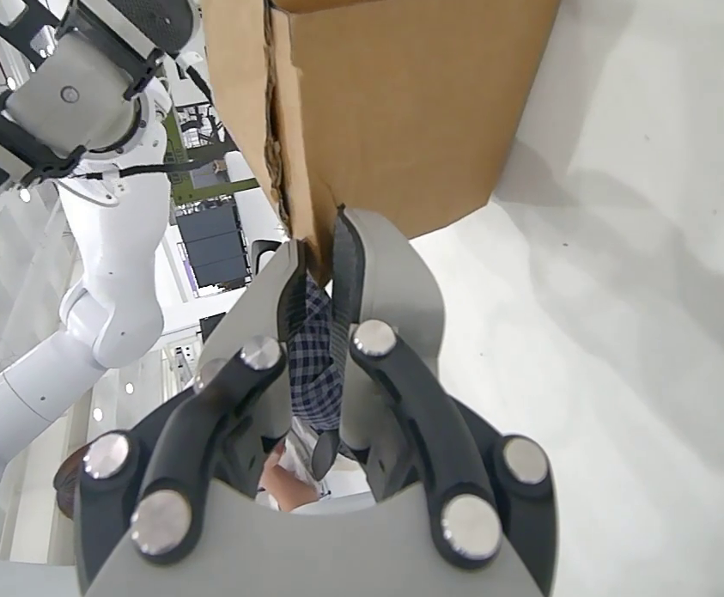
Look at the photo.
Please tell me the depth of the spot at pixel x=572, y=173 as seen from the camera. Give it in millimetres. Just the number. 116
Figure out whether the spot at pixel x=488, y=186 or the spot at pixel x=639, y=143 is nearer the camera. spot at pixel x=639, y=143
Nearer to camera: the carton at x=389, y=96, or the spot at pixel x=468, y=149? carton at x=389, y=96
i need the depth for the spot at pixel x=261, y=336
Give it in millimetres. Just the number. 89
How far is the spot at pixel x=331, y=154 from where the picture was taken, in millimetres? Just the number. 100
